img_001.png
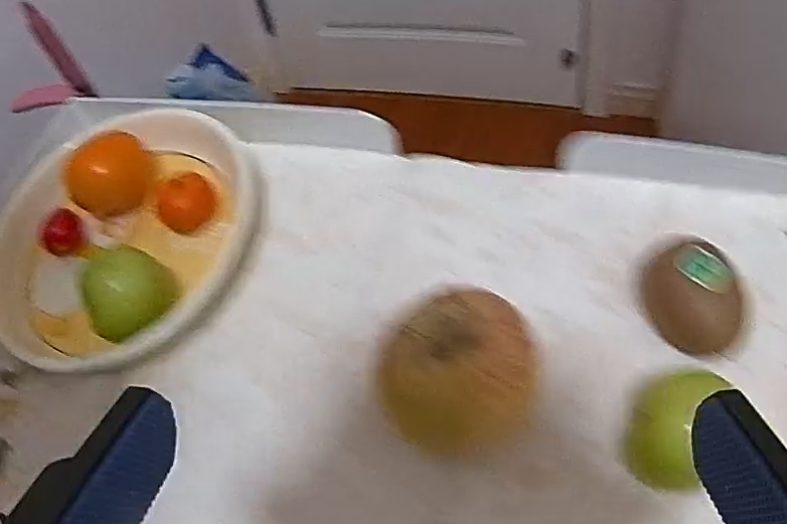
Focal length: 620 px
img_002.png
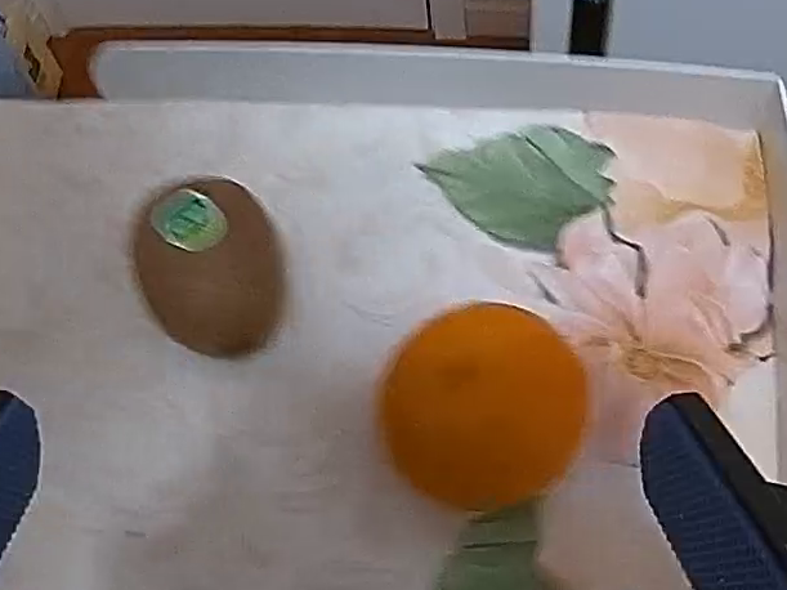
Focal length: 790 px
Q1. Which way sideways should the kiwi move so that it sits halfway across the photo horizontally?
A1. Right

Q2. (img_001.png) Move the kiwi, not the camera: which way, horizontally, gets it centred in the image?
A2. Left

